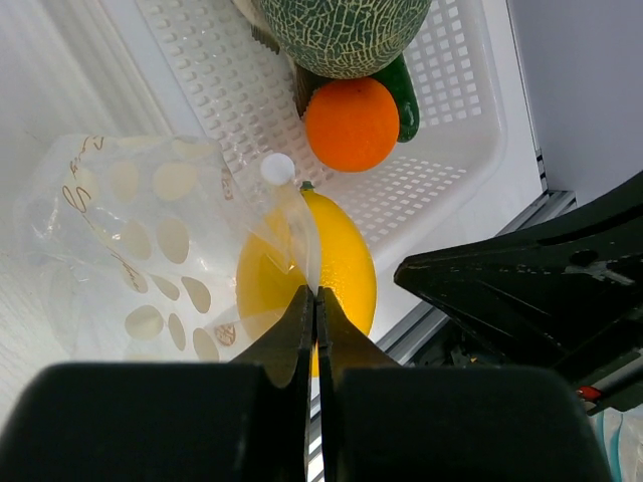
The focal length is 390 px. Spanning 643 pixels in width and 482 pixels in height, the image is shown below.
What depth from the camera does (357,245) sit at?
0.168m

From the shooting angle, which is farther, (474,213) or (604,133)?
(604,133)

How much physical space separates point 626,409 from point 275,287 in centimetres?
15.0

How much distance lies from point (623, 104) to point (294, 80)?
0.471 m

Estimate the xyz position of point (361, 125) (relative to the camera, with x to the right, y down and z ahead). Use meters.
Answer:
(0.029, -0.090, 0.294)

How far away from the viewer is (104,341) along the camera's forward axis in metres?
0.284

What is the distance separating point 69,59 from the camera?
0.830 ft

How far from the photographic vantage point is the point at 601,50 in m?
0.507

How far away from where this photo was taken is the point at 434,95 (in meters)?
0.364

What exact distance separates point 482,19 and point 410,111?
8.8 cm

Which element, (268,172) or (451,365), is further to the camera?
(451,365)

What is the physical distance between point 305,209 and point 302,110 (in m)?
0.207

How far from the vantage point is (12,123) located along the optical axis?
0.792 feet

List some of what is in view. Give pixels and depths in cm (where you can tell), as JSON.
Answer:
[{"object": "zip-top bag", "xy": [151, 231]}, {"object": "grey-green melon", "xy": [342, 30], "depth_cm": 23.3}, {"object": "yellow lemon", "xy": [337, 251], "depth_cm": 16.1}, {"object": "dark green vegetable", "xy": [404, 85], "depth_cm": 34.0}, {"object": "white perforated basket", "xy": [452, 171], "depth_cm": 35.1}]

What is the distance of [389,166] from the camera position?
387 millimetres

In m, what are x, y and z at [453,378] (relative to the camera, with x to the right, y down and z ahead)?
(0.011, 0.011, 0.032)

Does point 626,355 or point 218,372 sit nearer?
point 218,372

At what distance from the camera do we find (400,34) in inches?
9.76
